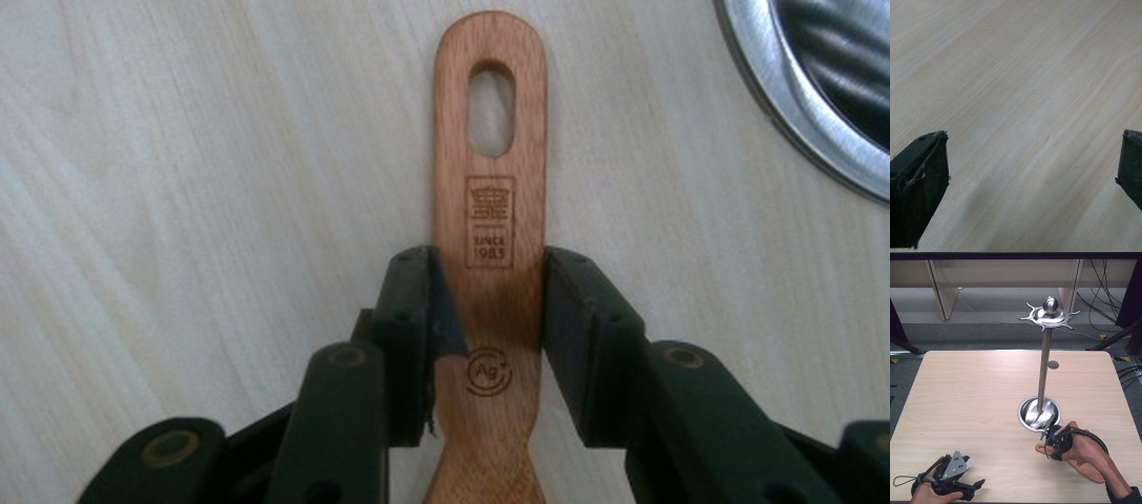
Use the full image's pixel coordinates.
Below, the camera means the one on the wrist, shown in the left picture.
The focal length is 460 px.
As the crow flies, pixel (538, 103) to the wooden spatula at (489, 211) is 2.2 centimetres.
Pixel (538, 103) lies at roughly 8.4 centimetres from the camera.
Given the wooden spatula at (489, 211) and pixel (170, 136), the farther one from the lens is pixel (170, 136).
